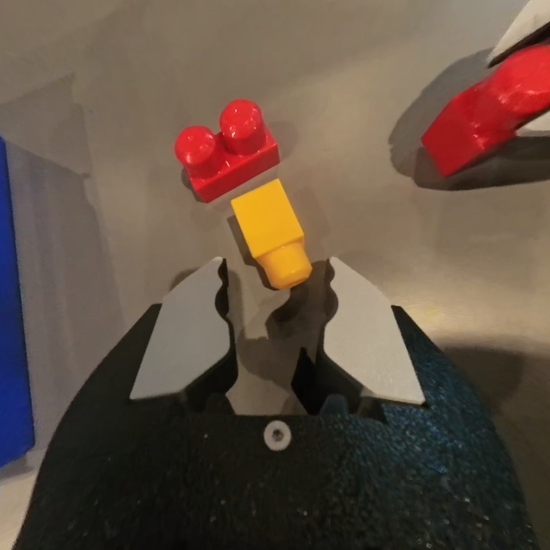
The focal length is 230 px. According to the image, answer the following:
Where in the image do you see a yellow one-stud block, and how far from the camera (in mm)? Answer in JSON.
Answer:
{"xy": [270, 235], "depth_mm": 129}

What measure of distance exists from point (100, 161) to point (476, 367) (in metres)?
0.306

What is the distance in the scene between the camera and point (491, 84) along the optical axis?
0.329 feet

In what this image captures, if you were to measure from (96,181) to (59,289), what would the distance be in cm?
9.2

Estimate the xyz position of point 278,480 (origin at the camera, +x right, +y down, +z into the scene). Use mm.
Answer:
(1, 39, 43)

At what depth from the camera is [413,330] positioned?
0.080 metres

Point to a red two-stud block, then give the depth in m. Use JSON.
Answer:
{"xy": [229, 154], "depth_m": 0.154}

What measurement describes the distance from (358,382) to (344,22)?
26.0 centimetres

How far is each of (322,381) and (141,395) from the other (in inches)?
2.07

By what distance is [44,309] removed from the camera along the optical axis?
0.178 m

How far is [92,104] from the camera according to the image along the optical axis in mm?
206

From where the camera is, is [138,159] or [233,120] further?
[138,159]

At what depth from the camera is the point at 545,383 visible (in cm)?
12.5

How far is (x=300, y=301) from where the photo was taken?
0.152 m

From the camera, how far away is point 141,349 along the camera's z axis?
7.3 centimetres

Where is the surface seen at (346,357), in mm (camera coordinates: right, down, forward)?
(22, 25, 71)

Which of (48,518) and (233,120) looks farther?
(233,120)

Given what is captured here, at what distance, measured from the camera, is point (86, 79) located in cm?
21.2

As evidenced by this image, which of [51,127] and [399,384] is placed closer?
[399,384]
